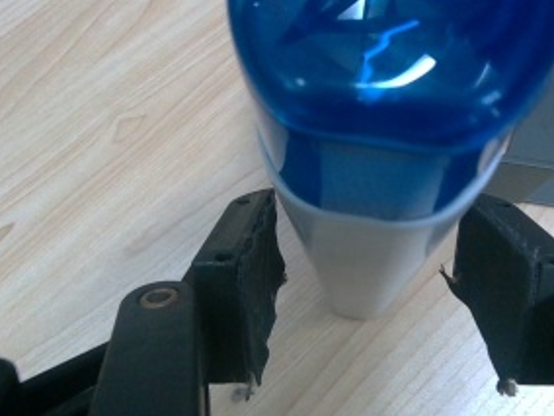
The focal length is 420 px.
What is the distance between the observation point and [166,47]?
0.249 m

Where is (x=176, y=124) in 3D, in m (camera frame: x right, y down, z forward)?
(-0.052, -0.044, 0.232)

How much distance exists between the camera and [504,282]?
81 millimetres

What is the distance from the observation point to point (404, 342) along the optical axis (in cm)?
17.8

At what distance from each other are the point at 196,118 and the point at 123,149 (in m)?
0.040

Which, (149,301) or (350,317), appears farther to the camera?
(350,317)

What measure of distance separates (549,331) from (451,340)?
0.363 ft

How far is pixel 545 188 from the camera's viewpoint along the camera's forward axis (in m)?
0.187

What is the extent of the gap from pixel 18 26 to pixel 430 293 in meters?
0.278

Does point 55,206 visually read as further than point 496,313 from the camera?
Yes

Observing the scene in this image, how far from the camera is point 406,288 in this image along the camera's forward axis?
0.607 ft

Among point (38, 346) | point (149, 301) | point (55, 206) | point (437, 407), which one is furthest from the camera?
point (55, 206)

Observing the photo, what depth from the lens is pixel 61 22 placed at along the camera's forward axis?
0.267 m

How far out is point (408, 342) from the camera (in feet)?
0.582

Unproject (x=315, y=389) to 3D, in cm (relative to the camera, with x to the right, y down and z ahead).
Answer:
(1.6, 7.7, 17.8)

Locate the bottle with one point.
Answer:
(375, 172)

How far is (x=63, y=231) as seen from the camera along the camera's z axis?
22.2cm

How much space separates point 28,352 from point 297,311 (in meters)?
0.123
